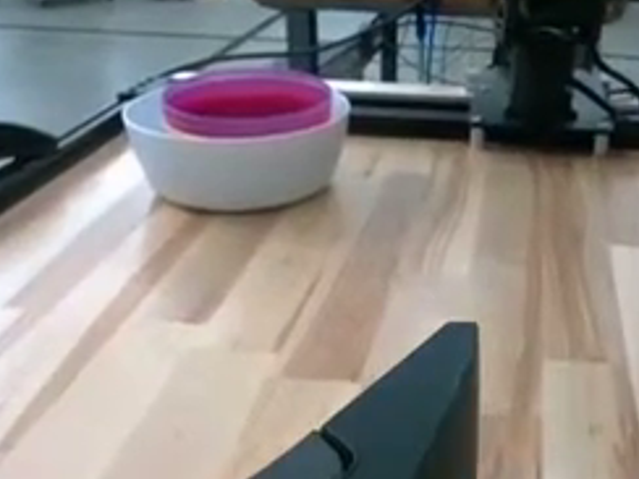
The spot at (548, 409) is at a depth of 38 centimetres.
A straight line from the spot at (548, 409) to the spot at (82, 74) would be 403 centimetres long.
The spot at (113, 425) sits 40 centimetres from the camera.
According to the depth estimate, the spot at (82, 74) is 416 centimetres from the camera.
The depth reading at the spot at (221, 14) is 514 centimetres.
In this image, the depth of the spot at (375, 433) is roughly 8 centimetres.
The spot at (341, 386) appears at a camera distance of 41 centimetres.
